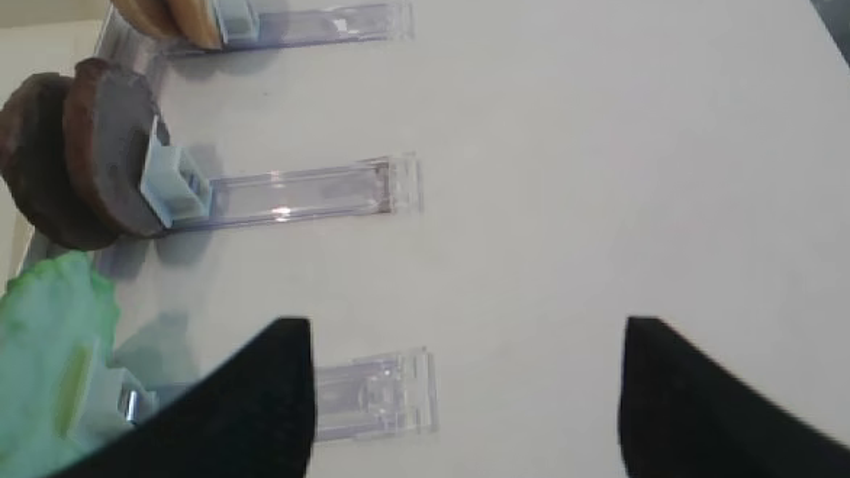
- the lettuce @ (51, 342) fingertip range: 22.9 cm
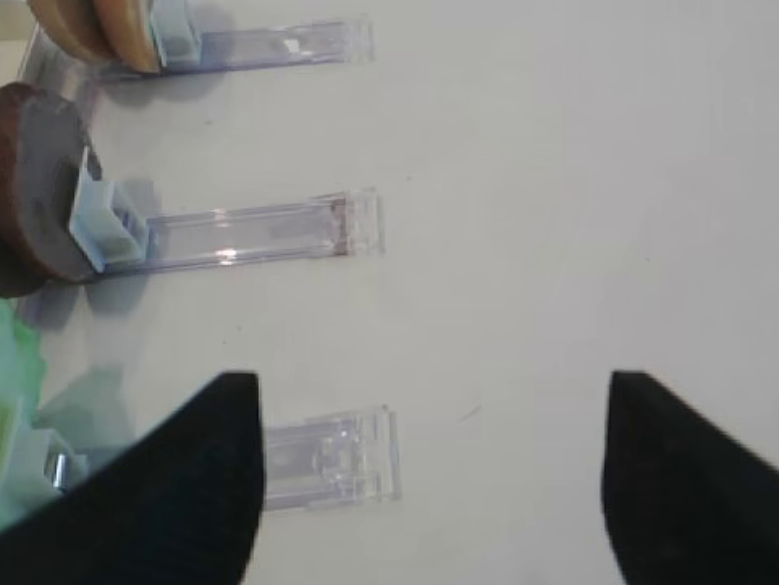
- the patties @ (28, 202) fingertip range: 26.8 cm
